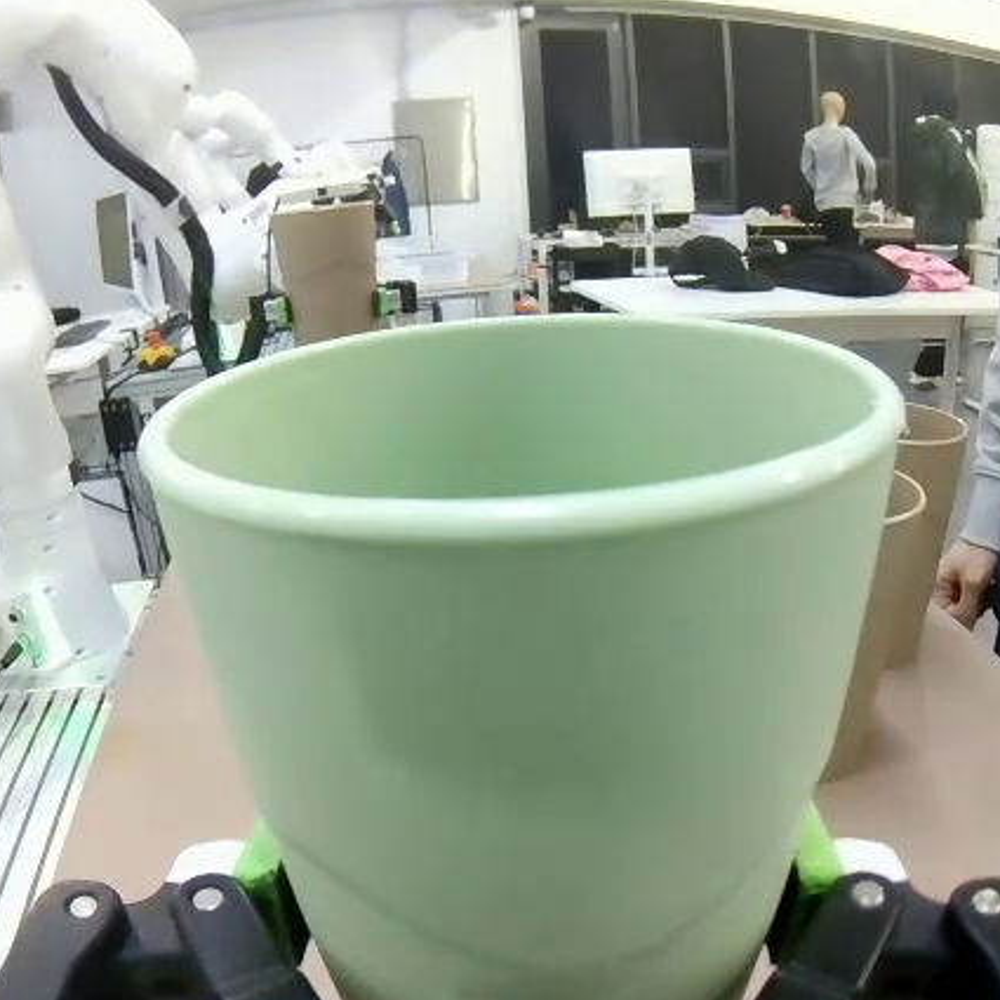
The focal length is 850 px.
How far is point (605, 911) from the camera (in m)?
0.072
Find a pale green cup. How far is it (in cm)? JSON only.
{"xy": [530, 575], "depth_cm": 5.5}
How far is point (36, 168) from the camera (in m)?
3.524
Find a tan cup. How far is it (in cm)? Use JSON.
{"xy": [881, 638], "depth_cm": 39.1}
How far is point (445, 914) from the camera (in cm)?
7.3
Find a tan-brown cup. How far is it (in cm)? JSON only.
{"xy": [325, 245], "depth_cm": 67.7}
